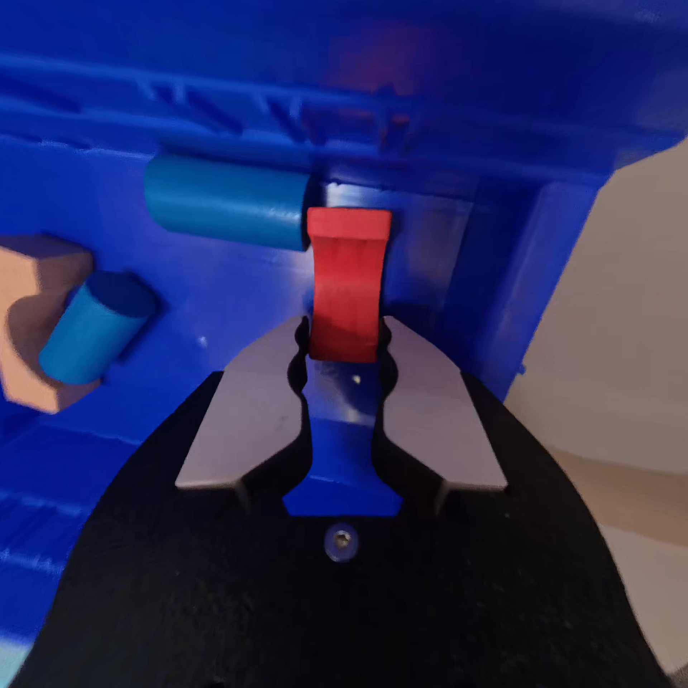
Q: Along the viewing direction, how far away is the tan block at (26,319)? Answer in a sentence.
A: Seen from the camera, the tan block at (26,319) lies at a depth of 15.1 cm.
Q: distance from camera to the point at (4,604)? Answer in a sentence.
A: In camera coordinates, the point at (4,604) has a depth of 13.2 cm.
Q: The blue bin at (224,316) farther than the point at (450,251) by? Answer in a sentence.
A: Taking the point at (450,251) as the reference, the blue bin at (224,316) is farther away by 2.8 cm.
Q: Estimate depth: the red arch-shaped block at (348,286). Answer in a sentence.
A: In this image, the depth of the red arch-shaped block at (348,286) is roughly 12.7 cm.
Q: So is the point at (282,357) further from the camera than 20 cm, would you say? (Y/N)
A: N
